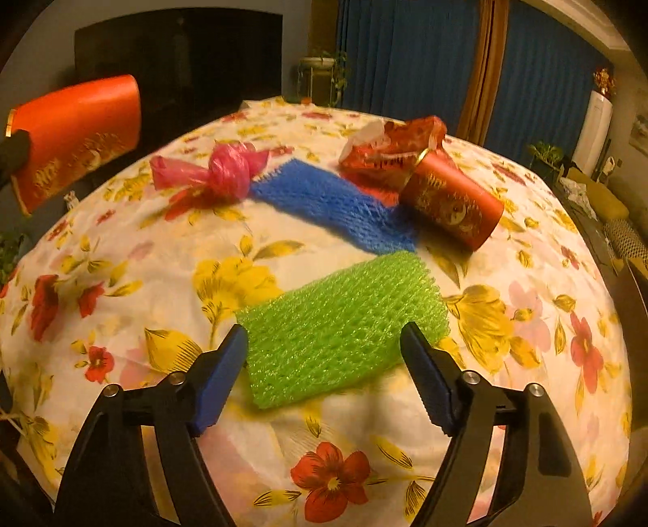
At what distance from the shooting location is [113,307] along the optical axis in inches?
5.51

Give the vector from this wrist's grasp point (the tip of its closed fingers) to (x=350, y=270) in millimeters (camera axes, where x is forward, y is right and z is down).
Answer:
(12, 15, -33)

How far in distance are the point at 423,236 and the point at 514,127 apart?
328.4 centimetres

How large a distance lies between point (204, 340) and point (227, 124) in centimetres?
48.8

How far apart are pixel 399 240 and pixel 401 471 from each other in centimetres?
16.6

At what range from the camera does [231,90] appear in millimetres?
1165

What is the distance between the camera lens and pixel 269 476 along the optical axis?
0.281ft

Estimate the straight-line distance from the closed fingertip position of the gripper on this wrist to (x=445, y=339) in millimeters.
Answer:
80

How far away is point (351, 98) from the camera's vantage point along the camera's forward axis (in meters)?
2.717

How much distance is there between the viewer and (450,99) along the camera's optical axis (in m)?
2.218

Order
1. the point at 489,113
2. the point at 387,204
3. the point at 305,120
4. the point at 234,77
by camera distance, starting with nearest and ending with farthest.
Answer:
the point at 387,204, the point at 305,120, the point at 234,77, the point at 489,113

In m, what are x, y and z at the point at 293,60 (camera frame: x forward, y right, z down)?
(1.698, -0.271, -1.854)

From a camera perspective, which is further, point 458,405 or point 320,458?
point 320,458

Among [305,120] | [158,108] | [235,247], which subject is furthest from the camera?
[158,108]

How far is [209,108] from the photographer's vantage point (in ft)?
3.637

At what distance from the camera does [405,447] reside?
0.098 meters

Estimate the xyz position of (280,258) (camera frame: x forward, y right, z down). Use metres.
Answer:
(0.184, -0.032, -0.005)

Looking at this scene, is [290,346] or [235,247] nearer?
[290,346]

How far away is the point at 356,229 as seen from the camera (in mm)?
204

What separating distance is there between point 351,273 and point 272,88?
1.912 meters

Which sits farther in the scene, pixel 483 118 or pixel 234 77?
pixel 483 118

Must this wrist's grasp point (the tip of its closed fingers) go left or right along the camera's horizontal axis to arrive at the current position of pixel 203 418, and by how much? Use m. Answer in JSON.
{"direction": "left", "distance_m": 0.037}

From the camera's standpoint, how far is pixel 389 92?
248.5 cm

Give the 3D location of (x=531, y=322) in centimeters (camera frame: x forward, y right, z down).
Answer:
(14.9, 17.2, 4.8)

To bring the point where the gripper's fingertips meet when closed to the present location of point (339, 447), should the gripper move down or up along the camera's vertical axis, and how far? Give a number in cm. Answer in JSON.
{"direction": "down", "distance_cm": 5.3}

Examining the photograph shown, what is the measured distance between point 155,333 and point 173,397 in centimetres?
9.7
